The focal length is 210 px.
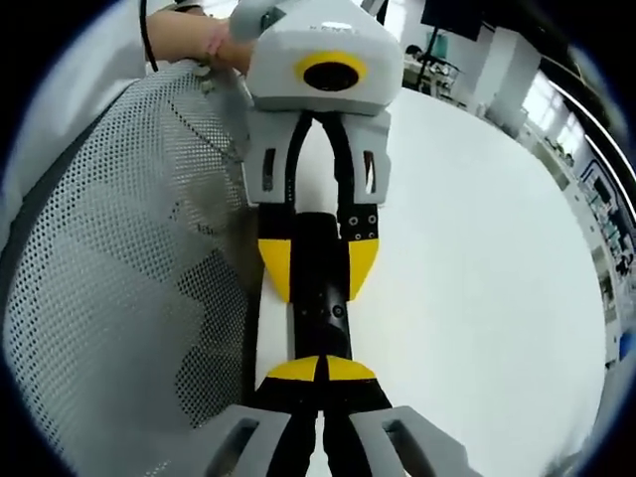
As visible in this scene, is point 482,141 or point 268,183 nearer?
point 268,183

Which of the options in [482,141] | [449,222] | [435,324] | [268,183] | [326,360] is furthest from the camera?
[482,141]

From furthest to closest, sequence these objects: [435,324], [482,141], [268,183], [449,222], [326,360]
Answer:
[482,141], [449,222], [435,324], [268,183], [326,360]

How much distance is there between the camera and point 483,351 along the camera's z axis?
0.143m

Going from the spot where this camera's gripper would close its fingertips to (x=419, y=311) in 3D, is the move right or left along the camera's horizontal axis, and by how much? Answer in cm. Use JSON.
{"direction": "right", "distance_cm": 7.5}

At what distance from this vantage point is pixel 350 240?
14.1cm

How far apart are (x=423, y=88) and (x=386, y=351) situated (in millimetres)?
2168

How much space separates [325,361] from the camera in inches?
4.25

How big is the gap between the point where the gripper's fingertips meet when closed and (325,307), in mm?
30

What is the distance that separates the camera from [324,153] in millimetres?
247

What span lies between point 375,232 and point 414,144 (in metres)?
0.246

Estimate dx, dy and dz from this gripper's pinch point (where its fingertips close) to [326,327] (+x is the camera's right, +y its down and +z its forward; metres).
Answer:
(-0.006, -0.002, 0.018)

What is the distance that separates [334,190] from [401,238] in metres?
0.086

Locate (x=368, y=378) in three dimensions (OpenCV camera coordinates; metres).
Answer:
(0.022, 0.056, 0.080)

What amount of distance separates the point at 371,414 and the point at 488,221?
295mm

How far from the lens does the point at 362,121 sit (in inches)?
4.40

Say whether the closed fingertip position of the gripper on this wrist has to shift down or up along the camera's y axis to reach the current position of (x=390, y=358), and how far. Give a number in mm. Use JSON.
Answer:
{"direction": "down", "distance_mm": 27}

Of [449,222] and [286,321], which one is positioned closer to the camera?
[286,321]

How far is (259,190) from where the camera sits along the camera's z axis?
0.416 feet

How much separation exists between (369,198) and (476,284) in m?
0.158

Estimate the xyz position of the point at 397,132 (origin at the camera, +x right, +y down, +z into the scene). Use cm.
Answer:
(13.2, -20.4, 29.5)

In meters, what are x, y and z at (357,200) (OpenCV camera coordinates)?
(0.025, -0.034, 0.131)

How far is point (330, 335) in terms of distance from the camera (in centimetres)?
14.3

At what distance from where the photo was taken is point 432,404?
12.2 centimetres

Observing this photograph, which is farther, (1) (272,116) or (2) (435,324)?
(2) (435,324)

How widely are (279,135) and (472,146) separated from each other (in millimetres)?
456

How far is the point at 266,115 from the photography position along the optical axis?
0.351 ft
